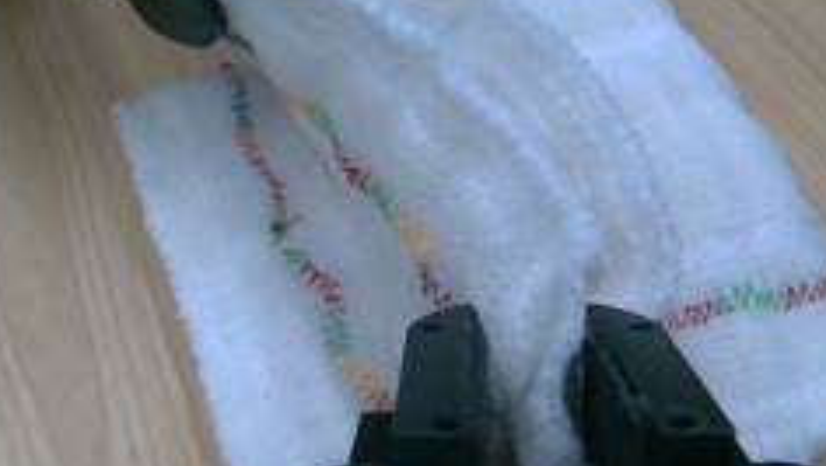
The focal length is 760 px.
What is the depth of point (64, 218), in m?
0.168
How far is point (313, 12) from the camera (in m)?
0.113
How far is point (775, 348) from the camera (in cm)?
13.3
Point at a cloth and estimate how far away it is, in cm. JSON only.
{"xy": [467, 134], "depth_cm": 10.6}
